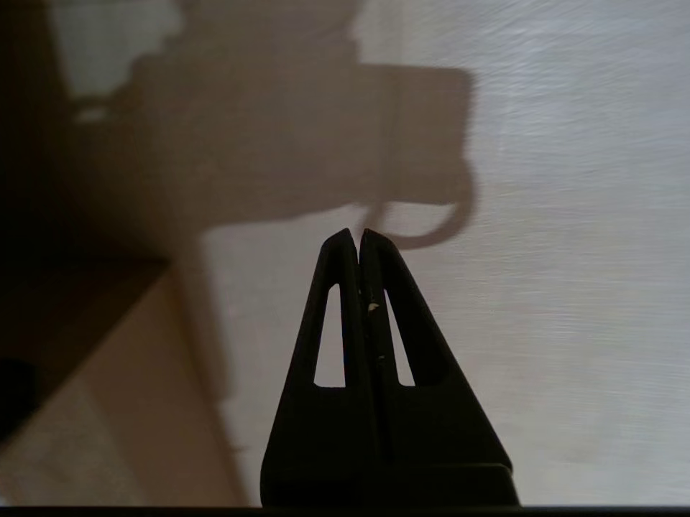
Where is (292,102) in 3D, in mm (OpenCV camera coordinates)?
(-22, -65, 192)

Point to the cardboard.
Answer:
(129, 417)

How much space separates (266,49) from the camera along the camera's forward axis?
183mm

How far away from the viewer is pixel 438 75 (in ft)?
0.595

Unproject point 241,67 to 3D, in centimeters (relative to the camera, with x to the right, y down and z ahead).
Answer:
(-4.2, -7.8, 18.8)

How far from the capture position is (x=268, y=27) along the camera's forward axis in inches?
7.06

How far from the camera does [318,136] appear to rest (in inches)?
7.82

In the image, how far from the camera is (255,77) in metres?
0.189

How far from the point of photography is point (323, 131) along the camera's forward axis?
197 millimetres

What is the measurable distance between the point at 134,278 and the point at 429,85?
0.167 metres

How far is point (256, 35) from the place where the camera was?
18.1cm

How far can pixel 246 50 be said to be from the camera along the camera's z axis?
0.604 ft
